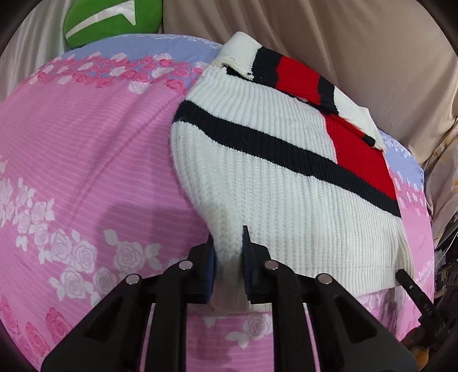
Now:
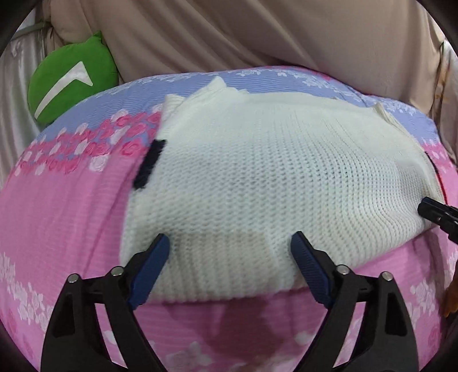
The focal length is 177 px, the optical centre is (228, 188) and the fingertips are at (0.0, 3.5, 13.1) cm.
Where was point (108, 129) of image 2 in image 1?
[150, 64]
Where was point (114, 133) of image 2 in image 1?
[156, 69]
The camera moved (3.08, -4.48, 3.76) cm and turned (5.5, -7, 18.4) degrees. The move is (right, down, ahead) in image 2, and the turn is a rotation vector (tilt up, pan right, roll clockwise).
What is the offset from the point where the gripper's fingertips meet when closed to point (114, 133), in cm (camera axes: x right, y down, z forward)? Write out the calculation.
In image 1: (156, 69)
Lens distortion: large, but it mostly cancels out here
With the camera's turn undone = (156, 69) rotated by (-5.5, 7, -18.4) degrees = (155, 119)
Parallax in x = 155 − 114 = 41 px
Pixels from centre = 155 − 228 = -73 px
Depth = (focal length × move right − pixels from centre × move ahead) / parallax = (177 × 3.08 − (-73) × 3.76) / 41 = (545.16 − (-274.48)) / 41 = 819.64 / 41 = 20.0 cm
Right of the camera ≈ -15.8 cm
Down from the camera ≈ -7.6 cm
Offset = (right, down, depth) − fingertips = (-15.8, -7.6, 20.0) − (0.0, 3.5, 13.1) = (-15.8, -11.1, 6.9) cm
Between the fingers? no
